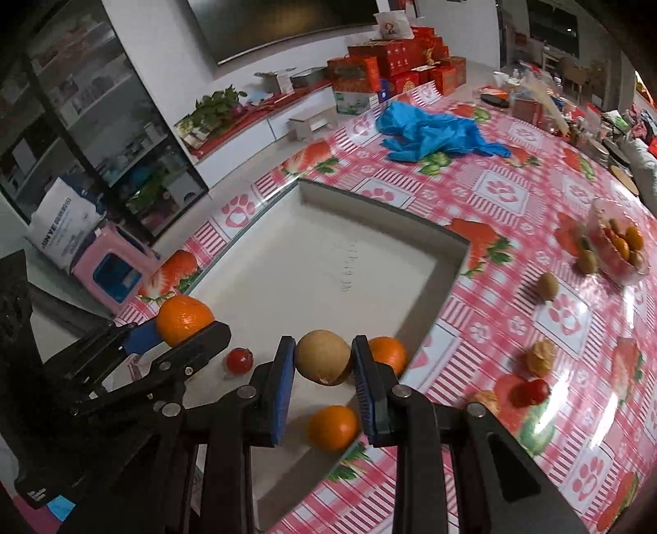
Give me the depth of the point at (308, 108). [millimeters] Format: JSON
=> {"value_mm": 1480}
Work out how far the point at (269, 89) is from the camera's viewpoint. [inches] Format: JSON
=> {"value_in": 55.9}
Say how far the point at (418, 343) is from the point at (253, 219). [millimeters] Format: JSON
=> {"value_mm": 208}
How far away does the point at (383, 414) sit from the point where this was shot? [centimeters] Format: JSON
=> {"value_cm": 6.7}
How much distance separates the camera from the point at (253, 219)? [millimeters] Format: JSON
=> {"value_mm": 266}
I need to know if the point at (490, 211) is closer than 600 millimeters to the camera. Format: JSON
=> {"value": true}
